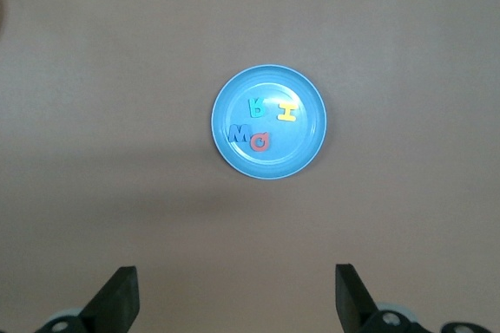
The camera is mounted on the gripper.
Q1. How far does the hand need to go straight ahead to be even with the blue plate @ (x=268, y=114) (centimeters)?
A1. 44.2

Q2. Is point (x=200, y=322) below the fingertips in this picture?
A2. yes

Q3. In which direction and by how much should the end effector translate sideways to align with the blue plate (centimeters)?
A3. 3.1 right

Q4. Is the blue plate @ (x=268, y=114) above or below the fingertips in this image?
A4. above

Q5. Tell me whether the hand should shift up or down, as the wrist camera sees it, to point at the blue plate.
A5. up

